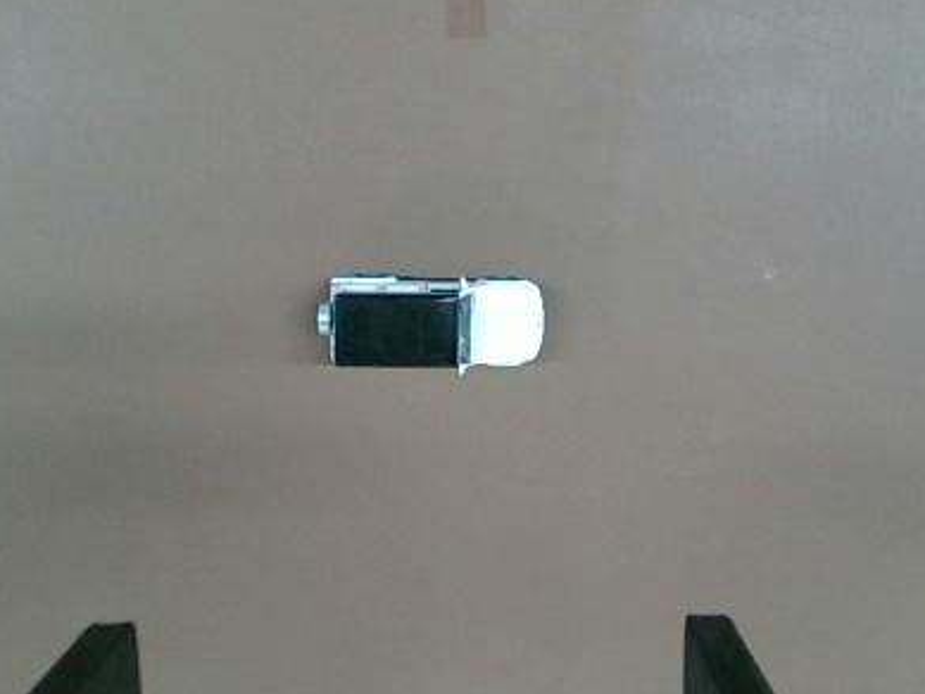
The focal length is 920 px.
How far should the end effector advance along its axis to be level with the jeep @ [433, 326] (mm)? Digits only.
=> 359
